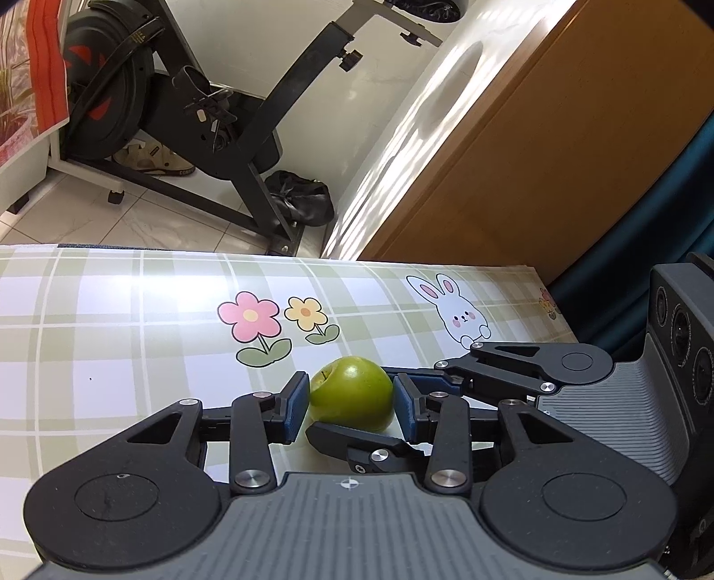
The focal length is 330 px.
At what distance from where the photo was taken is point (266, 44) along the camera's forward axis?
0.746 meters

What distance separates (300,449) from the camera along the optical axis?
0.164m

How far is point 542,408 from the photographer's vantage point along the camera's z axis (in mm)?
120

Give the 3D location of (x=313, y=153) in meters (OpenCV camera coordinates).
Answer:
(-0.118, -0.487, 1.024)

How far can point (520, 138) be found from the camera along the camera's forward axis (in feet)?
1.180

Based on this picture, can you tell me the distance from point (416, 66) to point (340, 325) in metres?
0.927

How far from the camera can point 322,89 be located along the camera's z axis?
0.866 m

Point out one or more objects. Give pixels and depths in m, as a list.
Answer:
- checked tablecloth [111,357]: 0.140 m
- wooden door [535,156]: 0.373 m
- black exercise bike [201,111]: 0.469 m
- small green apple [352,394]: 0.138 m
- black bag [303,200]: 0.950 m

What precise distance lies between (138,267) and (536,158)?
46.9 centimetres

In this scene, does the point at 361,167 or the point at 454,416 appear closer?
the point at 454,416

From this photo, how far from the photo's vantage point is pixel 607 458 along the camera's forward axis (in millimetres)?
52

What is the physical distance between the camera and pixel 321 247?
1007 mm

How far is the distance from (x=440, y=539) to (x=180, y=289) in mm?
191

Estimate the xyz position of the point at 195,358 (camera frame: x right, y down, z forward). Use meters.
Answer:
(-0.084, 0.031, 0.166)

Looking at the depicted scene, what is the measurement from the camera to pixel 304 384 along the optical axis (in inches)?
5.13

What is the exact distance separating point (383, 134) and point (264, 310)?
0.901 meters

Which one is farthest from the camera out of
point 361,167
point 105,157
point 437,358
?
point 361,167

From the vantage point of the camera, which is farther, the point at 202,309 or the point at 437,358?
the point at 437,358
